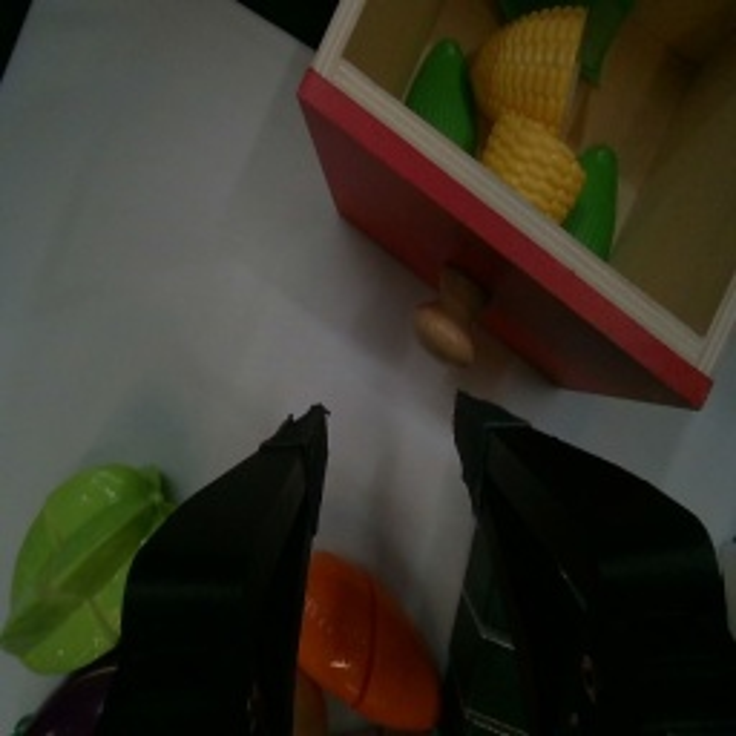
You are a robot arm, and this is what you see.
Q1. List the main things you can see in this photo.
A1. red-fronted wooden drawer, toy corn, leafy green toy, orange toy, part of a dark purple toy, black gripper, white surface

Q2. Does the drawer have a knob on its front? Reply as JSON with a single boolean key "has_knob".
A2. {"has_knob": true}

Q3. What distance is the red drawer box at (507, 254) from the camera at? Use mm. No need to be exact.
A3. The camera is 107 mm from the red drawer box at (507, 254).

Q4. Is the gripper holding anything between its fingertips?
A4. No, there is nothing between the fingertips.

Q5. How far off is the point at (93, 564) from whoever took this picture? Use mm. No need to be exact.
A5. That's 151 mm.

